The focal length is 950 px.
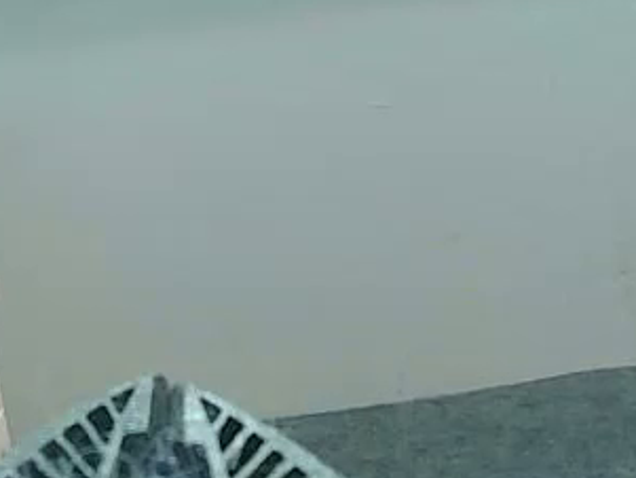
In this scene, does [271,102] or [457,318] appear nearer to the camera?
[271,102]

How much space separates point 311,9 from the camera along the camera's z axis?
44.0cm

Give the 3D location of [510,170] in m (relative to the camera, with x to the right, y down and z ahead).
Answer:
(0.093, -0.034, 0.476)

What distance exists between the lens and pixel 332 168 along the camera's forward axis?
465mm

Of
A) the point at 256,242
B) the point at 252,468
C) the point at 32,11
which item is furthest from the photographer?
the point at 256,242

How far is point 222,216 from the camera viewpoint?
467mm

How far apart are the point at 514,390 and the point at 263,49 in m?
0.217

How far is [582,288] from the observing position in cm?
49.9

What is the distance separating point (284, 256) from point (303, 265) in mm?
11

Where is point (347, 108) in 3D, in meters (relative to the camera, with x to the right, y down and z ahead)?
(0.014, -0.062, 0.457)

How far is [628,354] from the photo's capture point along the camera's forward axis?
0.513m

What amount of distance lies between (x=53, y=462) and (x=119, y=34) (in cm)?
34.9

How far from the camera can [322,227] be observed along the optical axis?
474 millimetres

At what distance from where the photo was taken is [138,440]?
11.8 centimetres

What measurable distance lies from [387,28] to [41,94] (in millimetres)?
166

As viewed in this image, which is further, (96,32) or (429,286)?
(429,286)

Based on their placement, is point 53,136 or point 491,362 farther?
point 491,362

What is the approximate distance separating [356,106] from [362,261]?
78 mm

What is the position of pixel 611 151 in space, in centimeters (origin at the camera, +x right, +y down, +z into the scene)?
(14.2, -4.3, 47.8)

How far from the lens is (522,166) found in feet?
1.561

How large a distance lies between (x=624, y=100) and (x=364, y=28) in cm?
13.1

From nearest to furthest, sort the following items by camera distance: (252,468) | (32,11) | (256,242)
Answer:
(252,468), (32,11), (256,242)

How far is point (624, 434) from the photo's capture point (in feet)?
1.486
